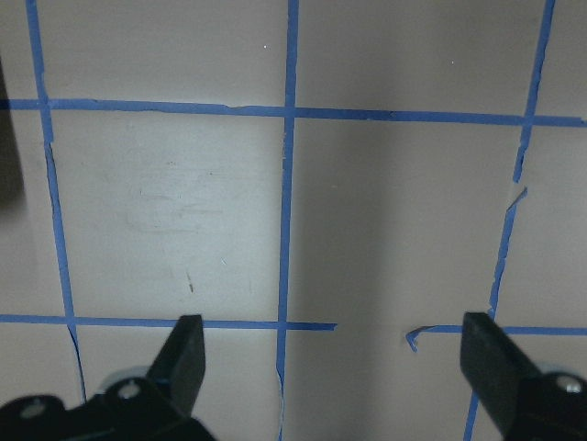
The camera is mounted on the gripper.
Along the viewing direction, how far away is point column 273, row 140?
17.1 in
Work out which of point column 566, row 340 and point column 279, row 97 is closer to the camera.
point column 279, row 97
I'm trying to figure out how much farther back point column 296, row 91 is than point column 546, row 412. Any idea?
13.1 in
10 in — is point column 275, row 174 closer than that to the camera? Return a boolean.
false
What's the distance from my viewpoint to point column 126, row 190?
17.6 in
